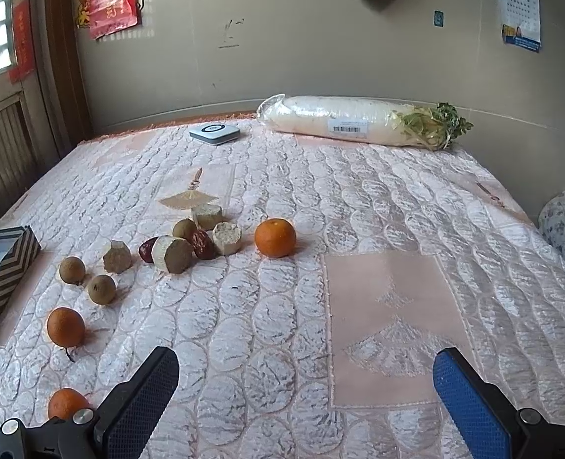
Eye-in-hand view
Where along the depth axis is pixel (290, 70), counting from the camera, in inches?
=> 28.9 inches
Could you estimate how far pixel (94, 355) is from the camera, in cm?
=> 18.1 centimeters
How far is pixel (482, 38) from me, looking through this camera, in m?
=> 0.617 meters
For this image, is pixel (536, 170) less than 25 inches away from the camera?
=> no
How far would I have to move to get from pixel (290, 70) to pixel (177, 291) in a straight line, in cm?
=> 69.7 centimeters
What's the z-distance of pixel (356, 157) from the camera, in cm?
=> 41.1 centimeters
